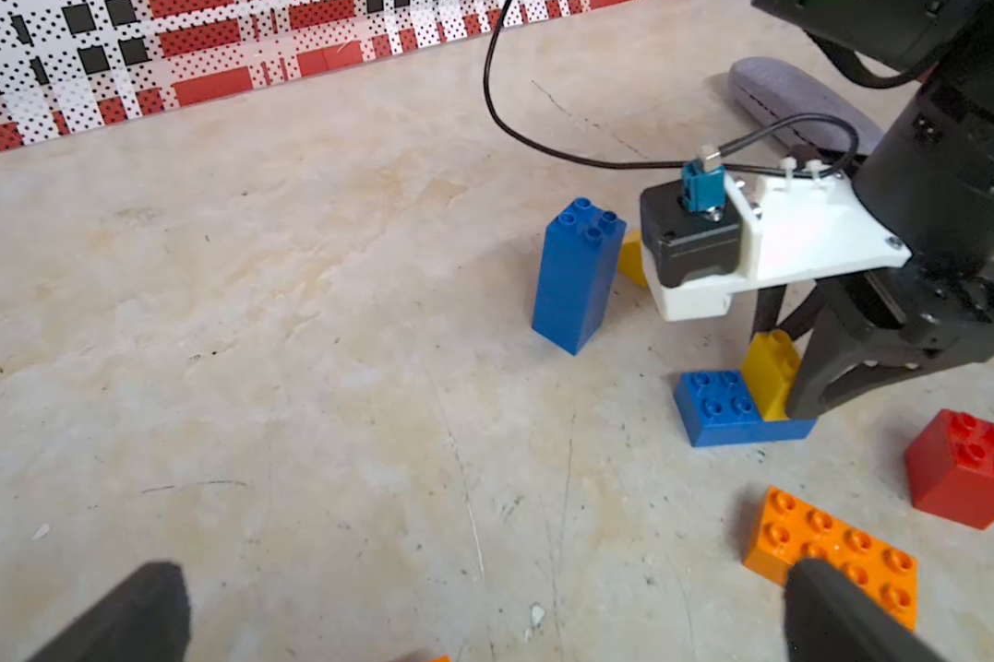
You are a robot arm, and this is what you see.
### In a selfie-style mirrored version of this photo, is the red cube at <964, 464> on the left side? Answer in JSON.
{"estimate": "yes"}

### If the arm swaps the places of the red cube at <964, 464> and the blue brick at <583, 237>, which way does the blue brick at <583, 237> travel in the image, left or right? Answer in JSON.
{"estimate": "right"}

